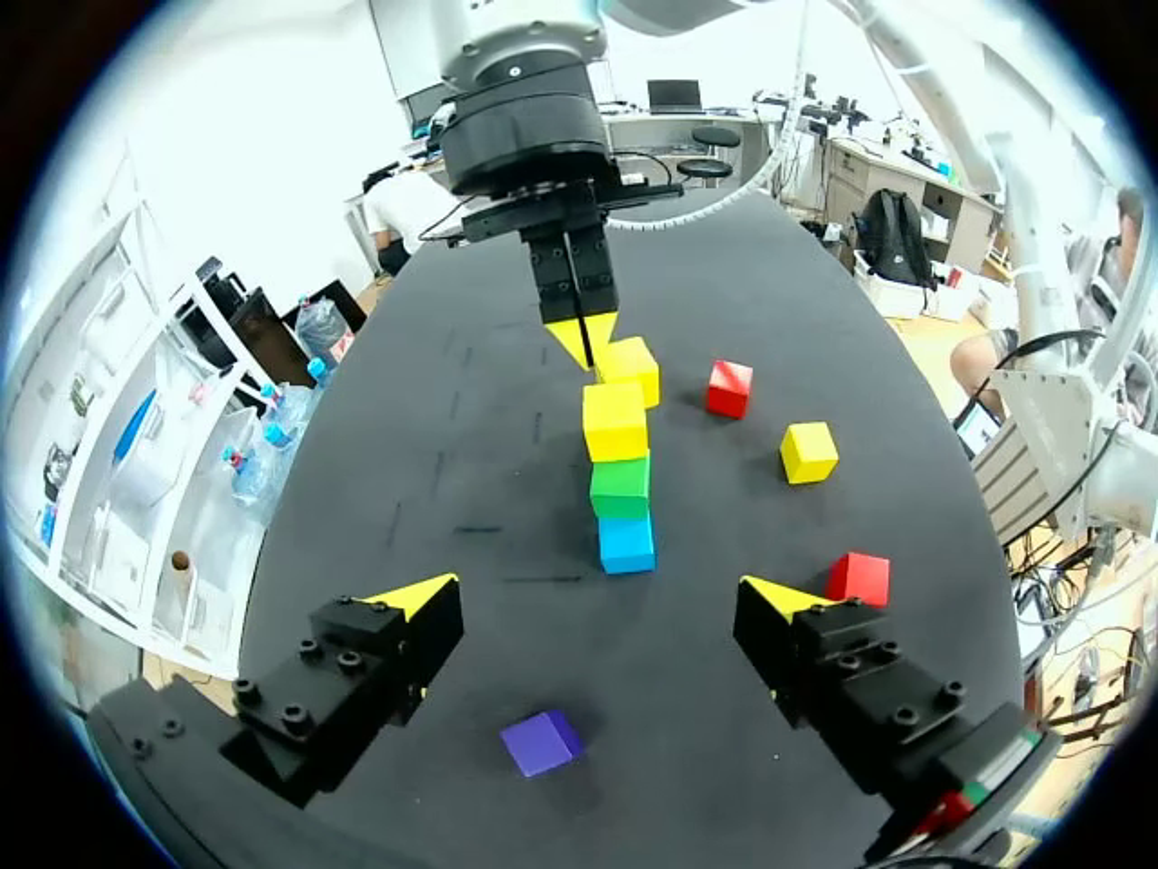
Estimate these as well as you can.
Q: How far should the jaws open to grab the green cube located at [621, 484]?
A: 30mm
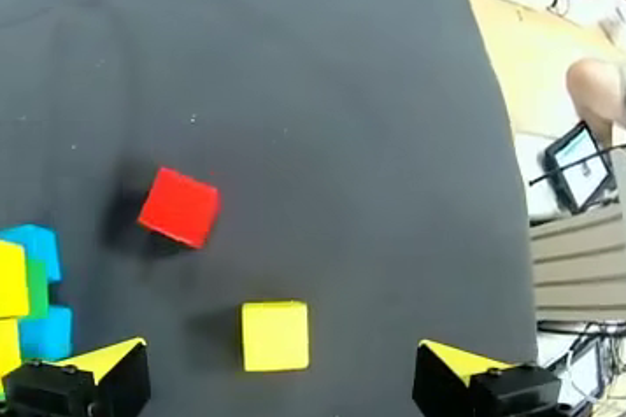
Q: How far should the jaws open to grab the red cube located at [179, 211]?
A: 34mm
